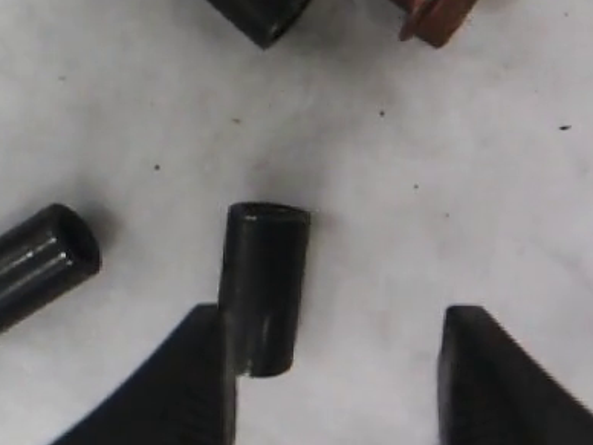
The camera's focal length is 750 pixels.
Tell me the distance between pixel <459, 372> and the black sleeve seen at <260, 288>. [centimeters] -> 6.1 centimetres
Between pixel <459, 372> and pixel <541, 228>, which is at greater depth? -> Pixel <541, 228>
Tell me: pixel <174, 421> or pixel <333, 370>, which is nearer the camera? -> Pixel <174, 421>
